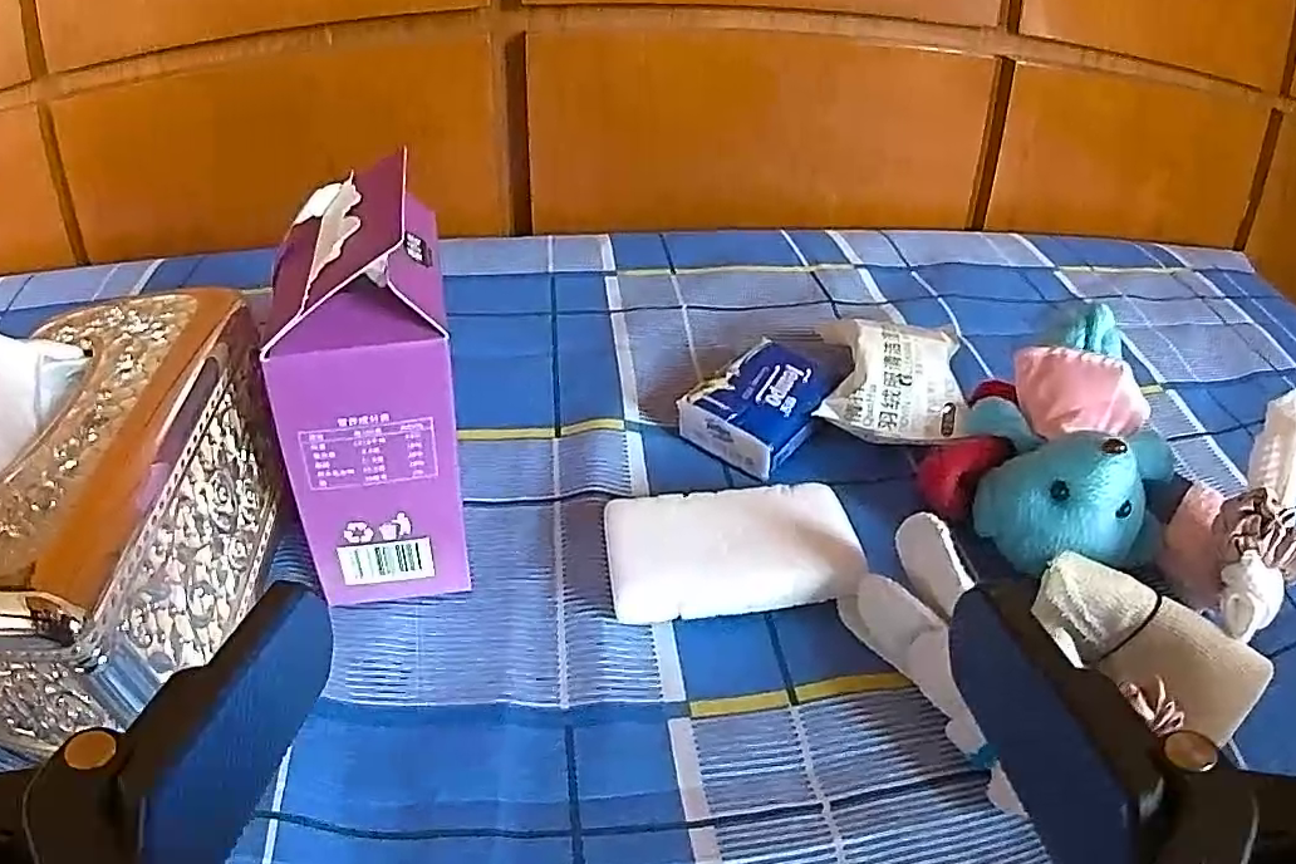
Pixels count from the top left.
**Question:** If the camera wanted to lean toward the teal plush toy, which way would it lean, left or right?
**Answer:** right

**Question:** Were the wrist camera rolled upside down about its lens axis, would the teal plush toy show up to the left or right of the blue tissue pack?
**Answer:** left

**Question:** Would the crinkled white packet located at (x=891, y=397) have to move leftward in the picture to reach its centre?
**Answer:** yes

